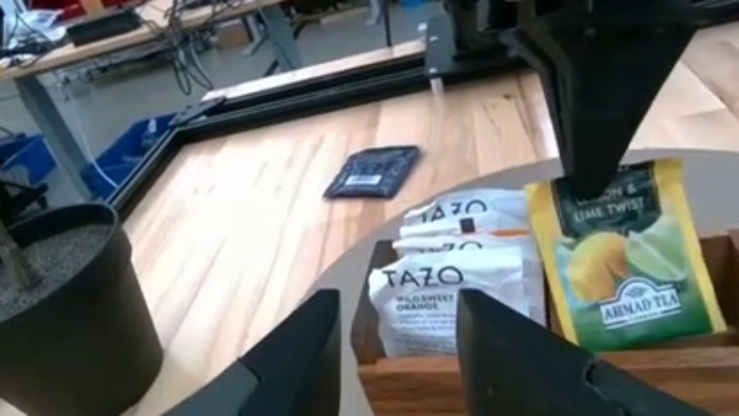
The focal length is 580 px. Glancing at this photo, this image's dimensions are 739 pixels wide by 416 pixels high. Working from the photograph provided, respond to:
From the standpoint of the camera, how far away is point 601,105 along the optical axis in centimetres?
22.5

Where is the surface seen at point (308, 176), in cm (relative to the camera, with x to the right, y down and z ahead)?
(-5.6, -2.8, 52.6)

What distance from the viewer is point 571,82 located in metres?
0.22

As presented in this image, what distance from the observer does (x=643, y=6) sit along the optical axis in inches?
8.02

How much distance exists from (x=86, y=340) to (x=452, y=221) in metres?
0.20

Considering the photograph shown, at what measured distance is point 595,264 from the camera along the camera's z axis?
24.2 cm

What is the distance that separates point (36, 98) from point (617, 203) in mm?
2783

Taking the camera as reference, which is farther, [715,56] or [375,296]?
[715,56]

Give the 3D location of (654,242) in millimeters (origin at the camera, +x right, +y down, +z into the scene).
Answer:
(116, 14, 238)

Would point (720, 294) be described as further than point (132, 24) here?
No

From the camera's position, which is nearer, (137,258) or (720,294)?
(720,294)

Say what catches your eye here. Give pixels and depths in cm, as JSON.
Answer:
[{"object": "glossy yellow-green Ahmad lemon sachet", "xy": [627, 256], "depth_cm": 23.9}]

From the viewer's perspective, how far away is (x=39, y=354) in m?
0.28

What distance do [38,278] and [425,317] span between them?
22.3 cm

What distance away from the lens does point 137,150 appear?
9.326 ft

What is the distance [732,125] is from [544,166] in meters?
0.13

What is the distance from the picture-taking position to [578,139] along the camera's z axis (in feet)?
0.76

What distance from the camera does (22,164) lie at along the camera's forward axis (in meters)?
2.97
